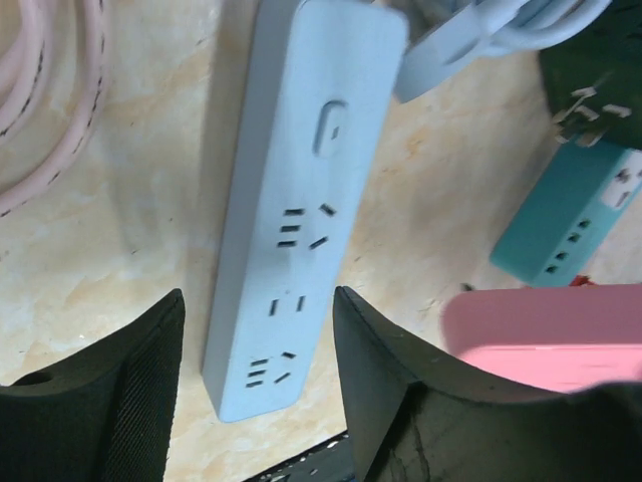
> how far forward must the claw go to be level with the dark green socket cube
In centimeters, please. Tell me briefly.
About 9.2 centimetres along the axis.
> how far forward must the claw go to be level with the teal power strip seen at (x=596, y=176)
In centimeters, please. Tell me briefly.
About 9.8 centimetres along the axis.
> How far is the pink socket block from the end of the gripper fingers in centimeters? Tell me briefly.
10.5 centimetres.
> I'm aiming for the dark green socket cube: left or right from here? Tell me briefly.
Right, I think.
